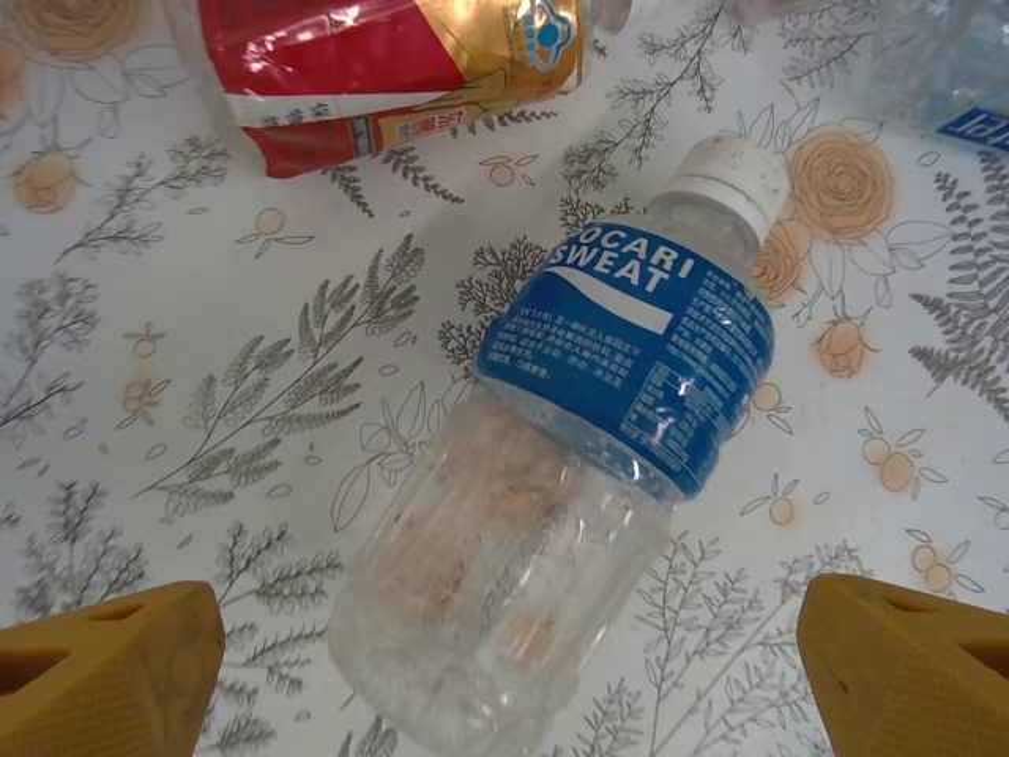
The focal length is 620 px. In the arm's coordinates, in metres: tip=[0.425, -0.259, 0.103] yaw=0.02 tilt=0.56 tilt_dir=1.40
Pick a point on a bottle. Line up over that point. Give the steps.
Bottle: at (552, 521)
Going straight down, the gripper lands at: (489, 561)
Error right in the image ≈ 0.013 m
Error up in the image ≈ 0.008 m
Image right, in the arm's axes = (cos(yaw), sin(yaw)) = (cos(0.02), sin(0.02)) = (1.000, 0.020)
Image up, in the arm's axes = (-sin(yaw), cos(yaw)) = (-0.020, 1.000)
Move = error right × image right + error up × image up = 0.013 × (1.000, 0.020) + 0.008 × (-0.020, 1.000) = (0.013, 0.008) m
Target = tip + move = (0.425, -0.259) + (0.013, 0.008) = (0.438, -0.251) m
Distance to move = √(0.013² + 0.008²) = 0.015 m
Lined up before the move (within 0.02 m)? 0.015 < 0.02, so yes
